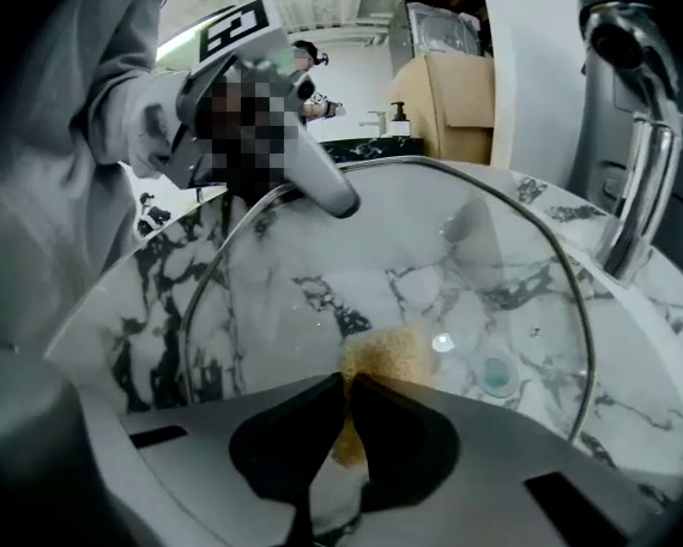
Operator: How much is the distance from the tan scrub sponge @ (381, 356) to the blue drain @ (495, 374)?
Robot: ~0.149 m
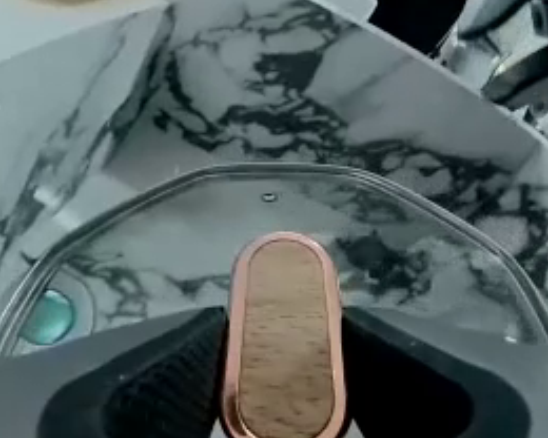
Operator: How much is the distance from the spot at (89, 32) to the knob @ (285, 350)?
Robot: ~0.174 m
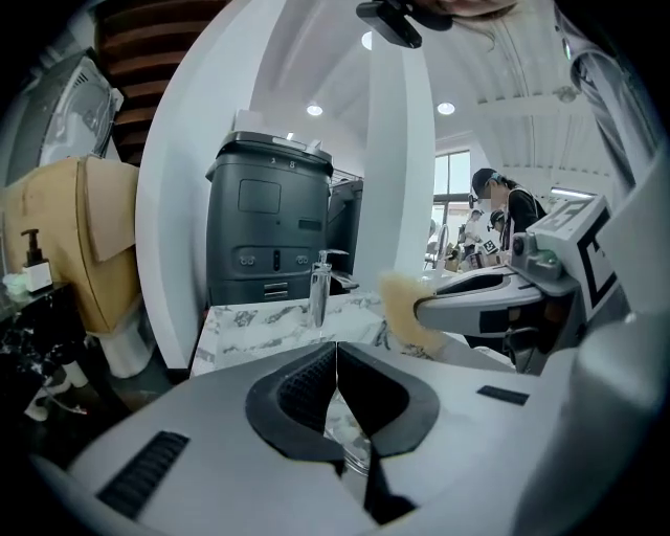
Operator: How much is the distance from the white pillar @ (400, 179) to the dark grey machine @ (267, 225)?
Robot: ~0.534 m
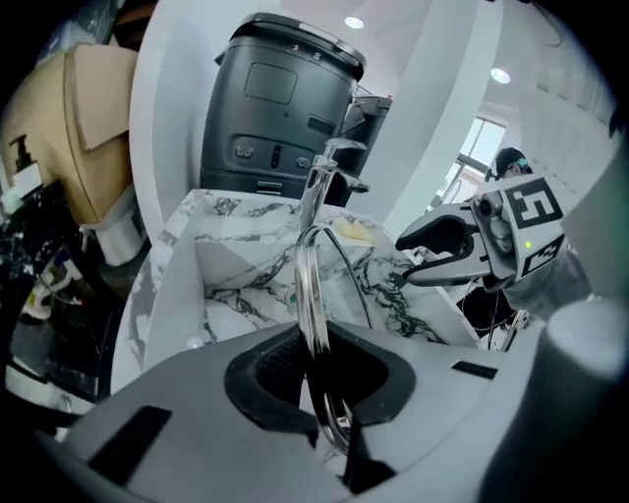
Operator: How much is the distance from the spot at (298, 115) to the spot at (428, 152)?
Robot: ~0.453 m
